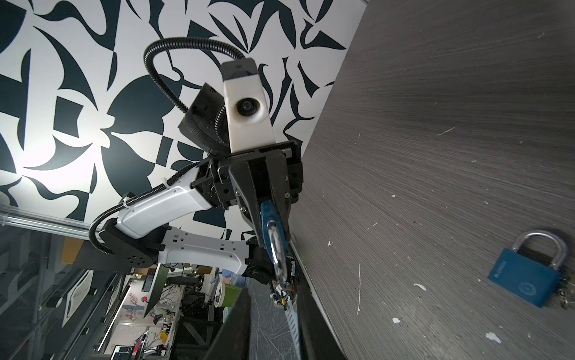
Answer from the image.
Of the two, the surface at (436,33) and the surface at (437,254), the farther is the surface at (436,33).
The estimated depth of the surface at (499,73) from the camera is 26.3 cm.
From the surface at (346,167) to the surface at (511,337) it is 34.7 cm.
